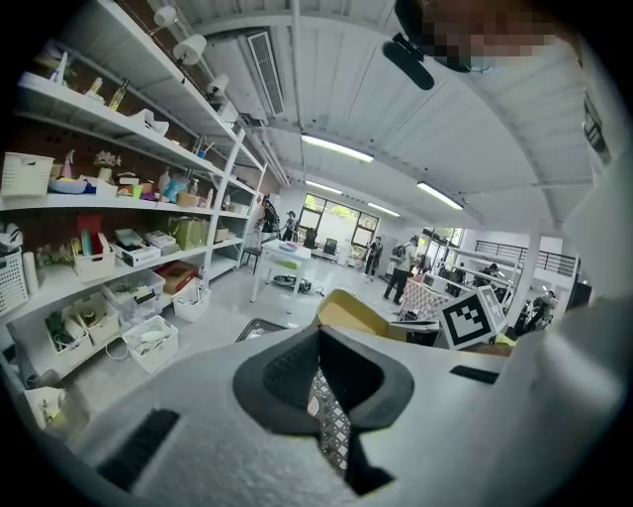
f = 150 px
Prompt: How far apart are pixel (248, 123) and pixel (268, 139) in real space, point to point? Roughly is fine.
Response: 1.0 m.

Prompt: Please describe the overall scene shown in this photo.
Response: The photo is a wide-angle view of a bright indoor workspace, with a gripper in the foreground. Storage shelves filled with baskets and assorted items line the left side, while several people and various pieces of equipment are visible further back. Long ceiling lights and windows illuminate the room.

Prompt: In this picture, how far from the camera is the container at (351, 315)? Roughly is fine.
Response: 0.3 m.

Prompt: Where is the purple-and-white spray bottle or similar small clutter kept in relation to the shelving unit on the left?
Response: On its shelves.

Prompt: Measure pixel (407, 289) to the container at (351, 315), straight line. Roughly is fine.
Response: 3.1 m.

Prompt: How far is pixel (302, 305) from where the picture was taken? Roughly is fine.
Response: 2.2 m.

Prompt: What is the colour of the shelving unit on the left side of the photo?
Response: The shelving unit is white.

